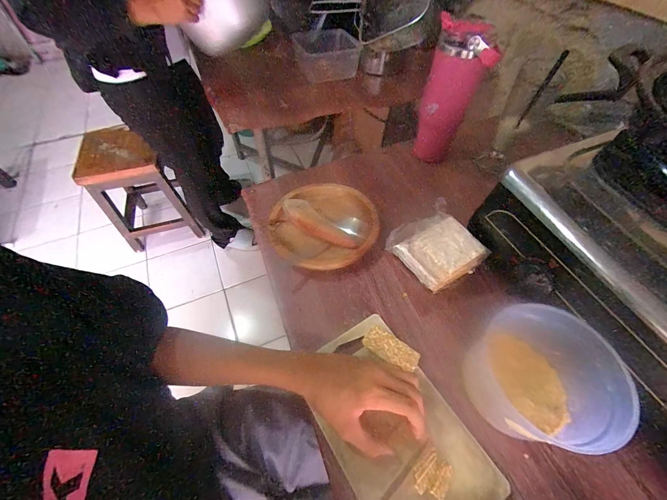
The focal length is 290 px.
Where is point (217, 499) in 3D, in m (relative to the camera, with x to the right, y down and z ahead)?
(-0.146, 0.316, 0.361)

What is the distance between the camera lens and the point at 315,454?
0.40 m

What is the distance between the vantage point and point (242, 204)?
1429 millimetres

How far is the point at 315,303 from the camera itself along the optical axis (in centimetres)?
46.6

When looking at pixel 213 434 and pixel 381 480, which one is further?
pixel 213 434

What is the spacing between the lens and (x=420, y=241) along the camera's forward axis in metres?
0.42

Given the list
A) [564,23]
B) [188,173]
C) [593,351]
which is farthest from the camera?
[188,173]

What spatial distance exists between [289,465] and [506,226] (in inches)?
18.02

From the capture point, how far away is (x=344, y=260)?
1.538 feet

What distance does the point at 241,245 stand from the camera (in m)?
1.40

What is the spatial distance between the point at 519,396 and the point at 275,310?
1.05m

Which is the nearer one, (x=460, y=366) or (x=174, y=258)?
(x=460, y=366)

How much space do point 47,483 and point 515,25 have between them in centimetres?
120.4

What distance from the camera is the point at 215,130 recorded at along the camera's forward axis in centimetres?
95.2

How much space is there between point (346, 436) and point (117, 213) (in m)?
1.37

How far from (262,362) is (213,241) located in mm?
1156

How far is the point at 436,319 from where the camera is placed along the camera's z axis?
436 mm

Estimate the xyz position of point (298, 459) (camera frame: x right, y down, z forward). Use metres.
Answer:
(-0.049, 0.290, 0.395)

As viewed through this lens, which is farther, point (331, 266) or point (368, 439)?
point (331, 266)

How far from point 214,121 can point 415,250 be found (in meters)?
0.78

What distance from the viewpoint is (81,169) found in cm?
110.1

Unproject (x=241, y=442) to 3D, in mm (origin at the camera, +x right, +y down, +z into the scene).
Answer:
(-128, 268, 398)

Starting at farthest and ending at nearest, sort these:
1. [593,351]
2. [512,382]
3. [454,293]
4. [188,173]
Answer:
[188,173] → [454,293] → [512,382] → [593,351]
